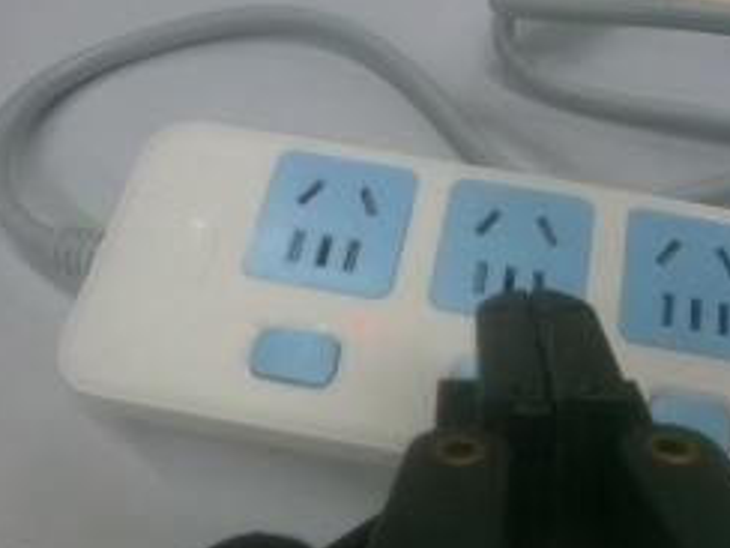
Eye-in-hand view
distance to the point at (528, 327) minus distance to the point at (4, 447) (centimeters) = -7.5
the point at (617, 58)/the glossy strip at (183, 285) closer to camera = glossy strip at (183, 285)
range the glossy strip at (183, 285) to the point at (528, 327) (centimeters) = 8.4
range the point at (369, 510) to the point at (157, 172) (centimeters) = 9.4
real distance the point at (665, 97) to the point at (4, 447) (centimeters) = 20.6
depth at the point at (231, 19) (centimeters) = 21.5
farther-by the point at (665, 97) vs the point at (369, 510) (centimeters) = 3.9
